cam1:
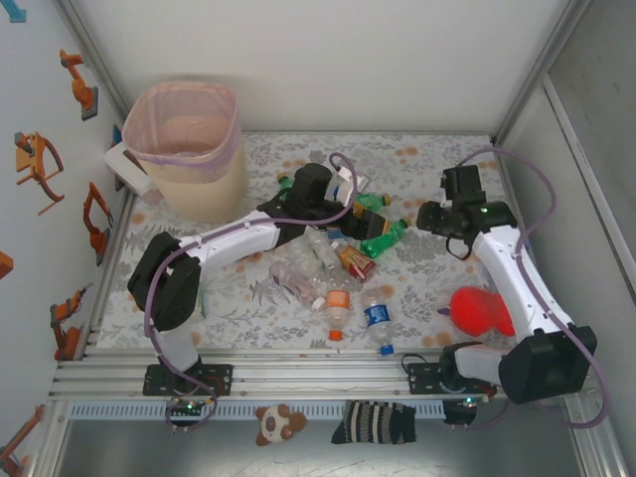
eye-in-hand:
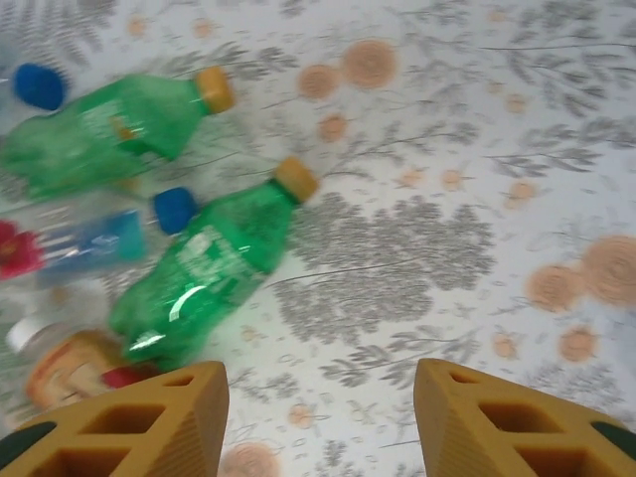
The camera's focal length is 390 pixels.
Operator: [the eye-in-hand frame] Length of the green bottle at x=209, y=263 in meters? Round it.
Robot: roughly 0.15 meters
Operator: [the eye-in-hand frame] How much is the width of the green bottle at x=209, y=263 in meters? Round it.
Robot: roughly 0.06 meters
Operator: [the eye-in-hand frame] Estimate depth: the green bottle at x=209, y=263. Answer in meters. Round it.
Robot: roughly 0.23 meters
